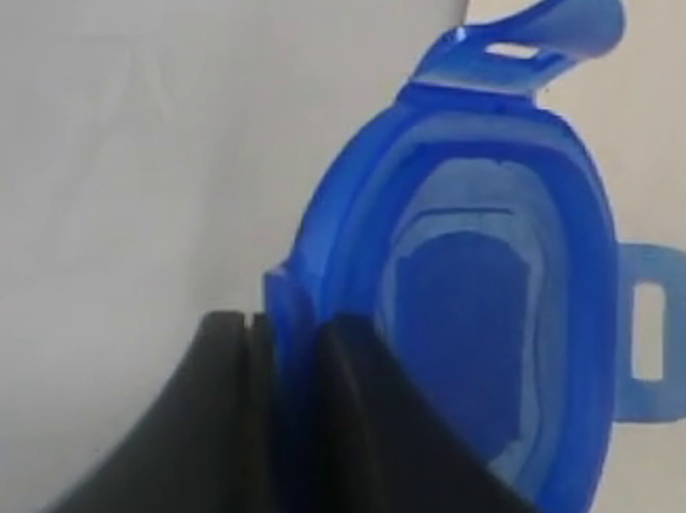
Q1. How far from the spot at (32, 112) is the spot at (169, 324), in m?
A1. 0.125 metres.

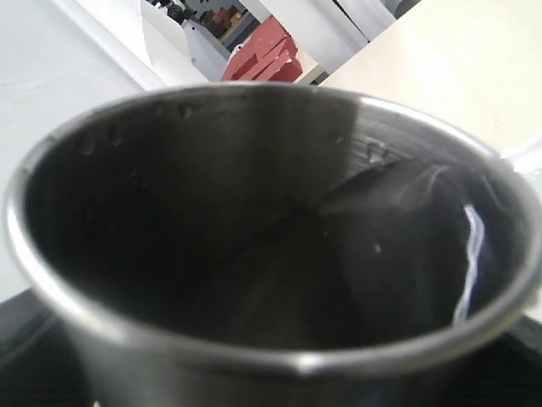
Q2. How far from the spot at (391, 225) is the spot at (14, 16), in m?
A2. 0.624 metres.

